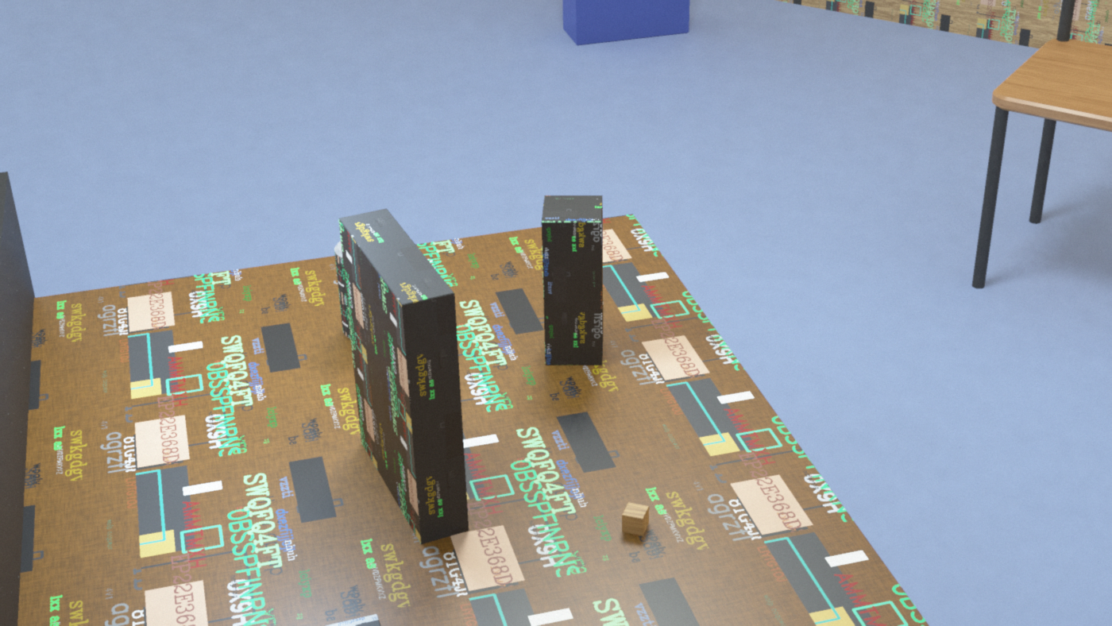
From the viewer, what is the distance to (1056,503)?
2.730m

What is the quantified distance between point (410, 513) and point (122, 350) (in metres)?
0.531

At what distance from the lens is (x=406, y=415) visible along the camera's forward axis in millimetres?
1480

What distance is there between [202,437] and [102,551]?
21.0 cm

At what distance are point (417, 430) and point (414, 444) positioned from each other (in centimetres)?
1.6

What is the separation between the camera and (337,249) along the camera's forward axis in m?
1.847

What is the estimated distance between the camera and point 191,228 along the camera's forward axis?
374.6cm

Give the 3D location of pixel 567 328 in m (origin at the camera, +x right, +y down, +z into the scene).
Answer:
(0.014, 0.018, 1.808)

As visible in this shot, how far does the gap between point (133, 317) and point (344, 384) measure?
1.099 ft

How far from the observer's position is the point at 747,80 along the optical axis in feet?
14.838

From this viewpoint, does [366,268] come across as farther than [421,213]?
No

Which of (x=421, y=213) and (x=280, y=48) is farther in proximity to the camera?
(x=280, y=48)

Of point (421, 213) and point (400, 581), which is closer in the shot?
point (400, 581)

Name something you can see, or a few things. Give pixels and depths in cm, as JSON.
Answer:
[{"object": "cube", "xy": [635, 519], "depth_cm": 154.1}]

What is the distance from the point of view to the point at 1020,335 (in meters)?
3.232

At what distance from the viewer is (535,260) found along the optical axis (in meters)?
2.068

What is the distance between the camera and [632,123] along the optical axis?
426.0 centimetres

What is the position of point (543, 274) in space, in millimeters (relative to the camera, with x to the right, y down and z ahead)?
(-14, -45, 1773)
